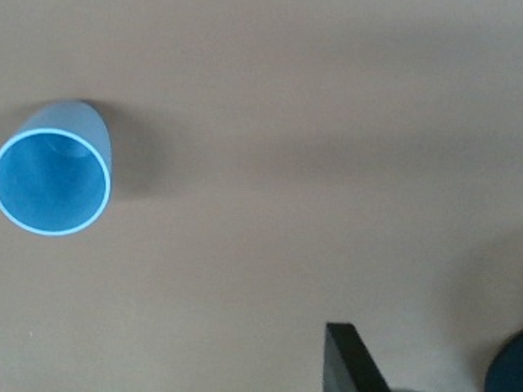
How much more must the gripper move forward for its fingers to be level with the greyer blue cup at x=52, y=172? Round it.
29 centimetres
Determine whether the gripper is lined up with the greyer blue cup at x=52, y=172 to a tolerance of 5 centimetres.
no
